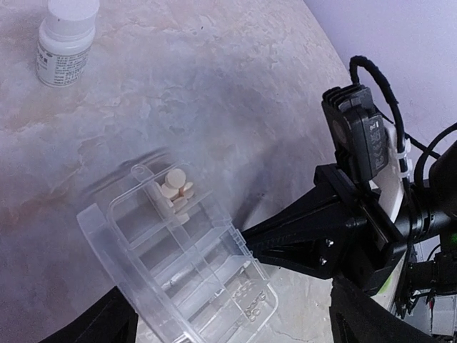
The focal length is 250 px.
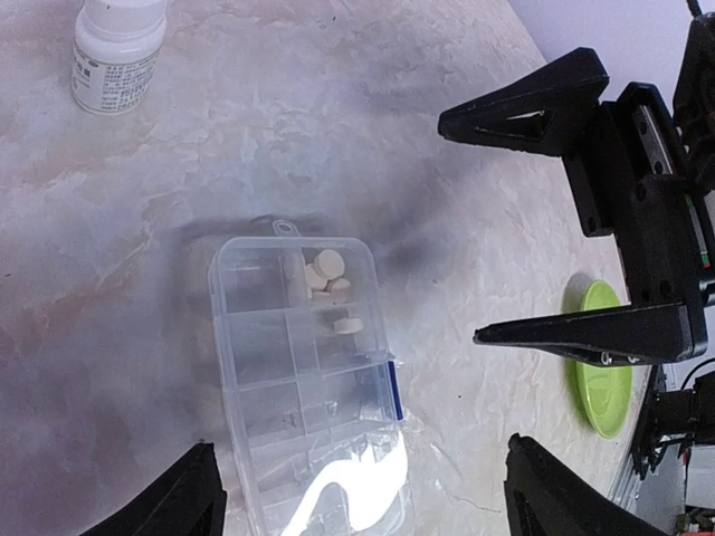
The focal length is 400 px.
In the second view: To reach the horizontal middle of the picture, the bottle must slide right.
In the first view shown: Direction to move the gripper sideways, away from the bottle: right.
